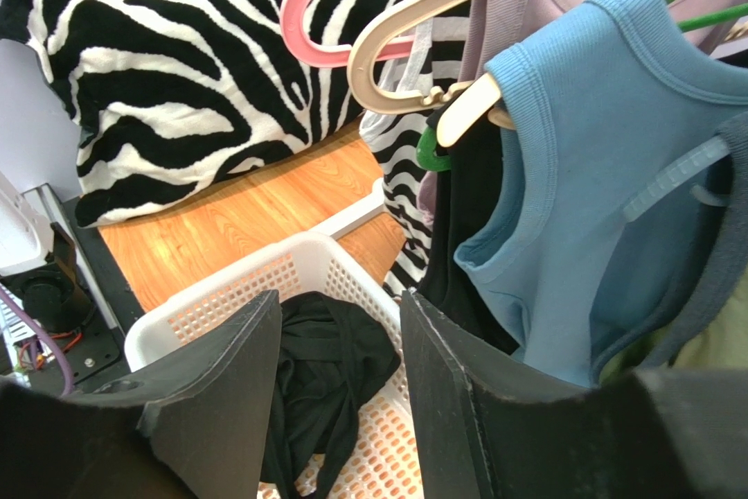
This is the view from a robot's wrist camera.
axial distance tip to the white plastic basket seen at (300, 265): 26.7 centimeters
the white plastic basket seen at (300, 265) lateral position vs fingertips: 5.4 centimeters to the left
